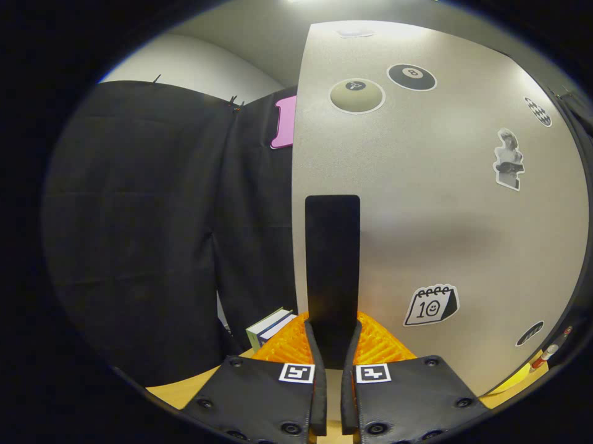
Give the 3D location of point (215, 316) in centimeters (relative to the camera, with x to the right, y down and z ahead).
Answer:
(-45.0, 54.5, 89.6)

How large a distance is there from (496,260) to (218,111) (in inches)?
57.27

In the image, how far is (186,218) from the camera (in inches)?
34.79

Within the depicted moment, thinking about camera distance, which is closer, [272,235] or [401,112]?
[401,112]

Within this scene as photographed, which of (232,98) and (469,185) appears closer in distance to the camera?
(469,185)

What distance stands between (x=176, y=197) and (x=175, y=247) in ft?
0.89

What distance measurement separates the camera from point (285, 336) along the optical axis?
0.10m

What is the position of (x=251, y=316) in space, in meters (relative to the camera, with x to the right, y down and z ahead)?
(-0.255, 0.542, 0.913)

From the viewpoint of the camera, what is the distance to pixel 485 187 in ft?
0.34

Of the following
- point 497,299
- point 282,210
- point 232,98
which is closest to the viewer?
point 497,299

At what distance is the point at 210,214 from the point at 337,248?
98.2 cm

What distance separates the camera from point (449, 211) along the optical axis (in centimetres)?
11.9

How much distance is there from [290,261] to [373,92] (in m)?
0.75

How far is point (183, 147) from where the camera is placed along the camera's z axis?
2.945 feet

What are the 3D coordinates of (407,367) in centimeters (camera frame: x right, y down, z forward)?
(4.1, 6.9, 5.2)

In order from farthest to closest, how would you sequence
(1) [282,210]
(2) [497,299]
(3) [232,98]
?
1. (3) [232,98]
2. (1) [282,210]
3. (2) [497,299]

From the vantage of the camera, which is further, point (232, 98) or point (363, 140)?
point (232, 98)

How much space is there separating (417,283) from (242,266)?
883 mm

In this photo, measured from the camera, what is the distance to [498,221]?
0.328 ft

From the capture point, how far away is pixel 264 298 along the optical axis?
0.87m

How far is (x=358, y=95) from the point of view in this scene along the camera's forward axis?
142 mm

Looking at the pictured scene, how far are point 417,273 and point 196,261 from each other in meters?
0.97

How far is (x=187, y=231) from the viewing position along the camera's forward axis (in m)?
0.88
